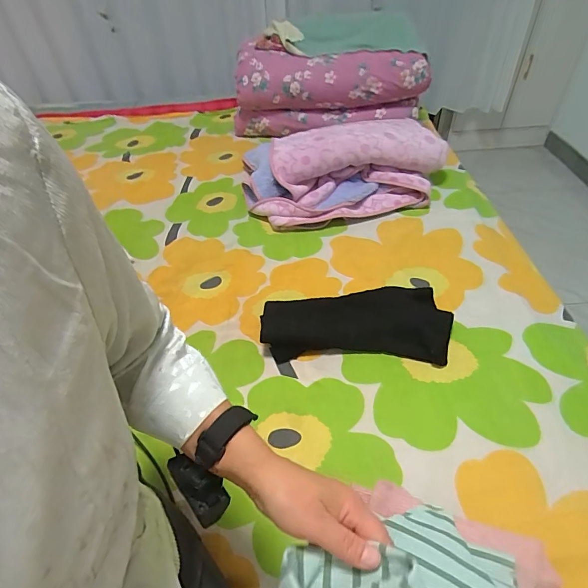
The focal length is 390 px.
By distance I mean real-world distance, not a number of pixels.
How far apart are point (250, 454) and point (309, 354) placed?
41.4 centimetres

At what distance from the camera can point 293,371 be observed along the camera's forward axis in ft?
2.360

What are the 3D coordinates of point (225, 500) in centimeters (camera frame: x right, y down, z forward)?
(-6.4, 19.4, 36.3)

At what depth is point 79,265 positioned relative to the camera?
0.712 feet

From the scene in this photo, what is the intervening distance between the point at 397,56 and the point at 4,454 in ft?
4.402

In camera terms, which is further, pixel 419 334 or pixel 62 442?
pixel 419 334

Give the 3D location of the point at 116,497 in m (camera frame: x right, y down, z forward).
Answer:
(-0.115, 0.131, 0.249)

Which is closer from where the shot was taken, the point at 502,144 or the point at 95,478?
the point at 95,478

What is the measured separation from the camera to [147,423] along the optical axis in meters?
0.361

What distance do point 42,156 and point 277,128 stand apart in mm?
1317

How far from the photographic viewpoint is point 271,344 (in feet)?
2.396

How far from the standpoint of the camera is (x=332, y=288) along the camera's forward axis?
0.862 meters

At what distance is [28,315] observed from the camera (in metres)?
0.186

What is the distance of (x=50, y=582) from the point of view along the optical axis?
0.208m

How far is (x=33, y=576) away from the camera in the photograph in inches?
7.75

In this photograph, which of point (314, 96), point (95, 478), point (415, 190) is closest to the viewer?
point (95, 478)

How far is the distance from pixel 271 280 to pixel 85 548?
26.87 inches

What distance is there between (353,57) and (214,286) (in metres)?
0.840

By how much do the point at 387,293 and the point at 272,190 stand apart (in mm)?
434

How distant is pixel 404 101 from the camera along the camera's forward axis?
1.254m

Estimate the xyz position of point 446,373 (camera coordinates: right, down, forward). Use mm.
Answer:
(272, 141, 691)

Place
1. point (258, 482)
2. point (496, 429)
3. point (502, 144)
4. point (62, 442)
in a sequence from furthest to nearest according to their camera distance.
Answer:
point (502, 144), point (496, 429), point (258, 482), point (62, 442)

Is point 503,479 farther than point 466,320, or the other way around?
point 466,320
